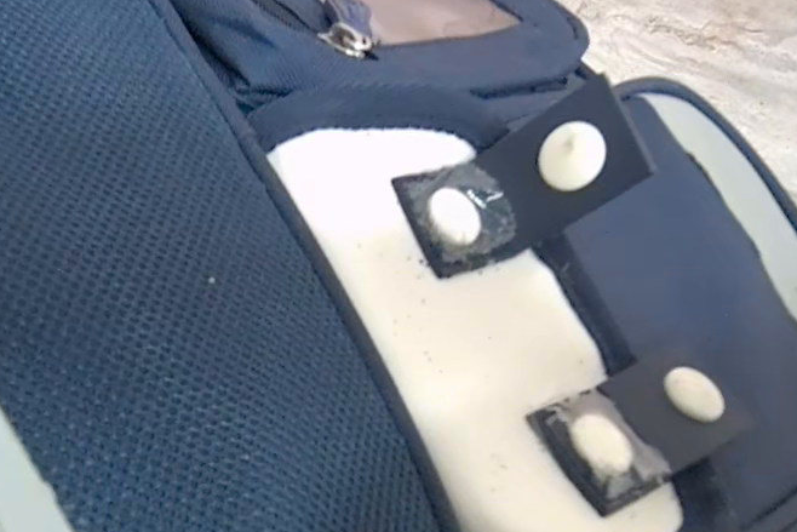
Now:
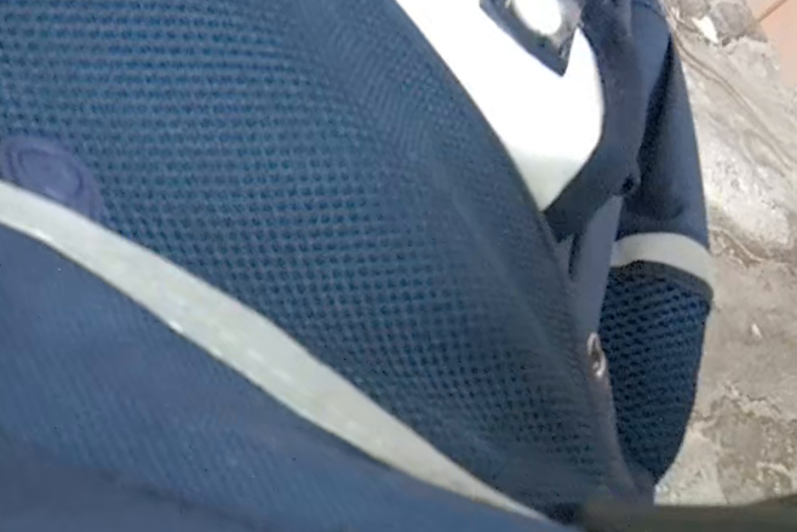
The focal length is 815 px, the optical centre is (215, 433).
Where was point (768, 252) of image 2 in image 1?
out of view
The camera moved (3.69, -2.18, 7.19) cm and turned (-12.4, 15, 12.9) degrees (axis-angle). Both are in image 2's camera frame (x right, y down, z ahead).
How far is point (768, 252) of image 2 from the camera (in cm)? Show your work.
Match in image 1: out of view, so can't triangulate
Depth by eye ≈ 40.3 cm
